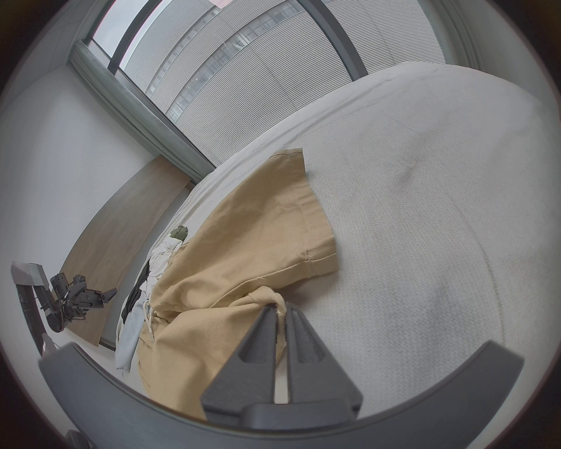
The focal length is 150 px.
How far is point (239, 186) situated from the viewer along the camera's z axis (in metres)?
0.208

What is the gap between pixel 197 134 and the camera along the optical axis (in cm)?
109.5

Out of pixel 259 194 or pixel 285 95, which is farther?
pixel 285 95

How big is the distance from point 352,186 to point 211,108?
52.04 inches

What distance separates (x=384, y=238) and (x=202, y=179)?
148.7cm

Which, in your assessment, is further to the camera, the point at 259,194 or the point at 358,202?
the point at 259,194

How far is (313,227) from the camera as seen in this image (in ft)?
0.479

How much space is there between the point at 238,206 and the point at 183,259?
110 millimetres

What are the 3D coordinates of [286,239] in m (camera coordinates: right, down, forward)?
(0.007, 0.015, 0.157)

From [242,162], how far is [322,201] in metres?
0.518

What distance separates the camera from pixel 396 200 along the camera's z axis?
0.111 metres

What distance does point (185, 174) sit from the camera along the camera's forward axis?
1252 millimetres

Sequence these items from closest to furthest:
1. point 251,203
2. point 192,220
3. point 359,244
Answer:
point 359,244 → point 251,203 → point 192,220

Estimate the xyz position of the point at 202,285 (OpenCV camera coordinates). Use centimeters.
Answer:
(-8.1, 6.3, 14.1)

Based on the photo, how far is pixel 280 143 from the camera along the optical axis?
442mm

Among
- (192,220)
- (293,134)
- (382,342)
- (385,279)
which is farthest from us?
(192,220)

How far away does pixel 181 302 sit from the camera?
5.92 inches

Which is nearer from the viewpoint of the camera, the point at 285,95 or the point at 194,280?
the point at 194,280

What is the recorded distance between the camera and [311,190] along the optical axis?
191mm

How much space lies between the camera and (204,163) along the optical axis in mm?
1185

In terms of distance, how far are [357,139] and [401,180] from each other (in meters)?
0.128

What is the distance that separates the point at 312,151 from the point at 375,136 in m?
0.118

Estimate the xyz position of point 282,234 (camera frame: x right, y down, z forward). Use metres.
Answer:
(0.003, 0.010, 0.170)
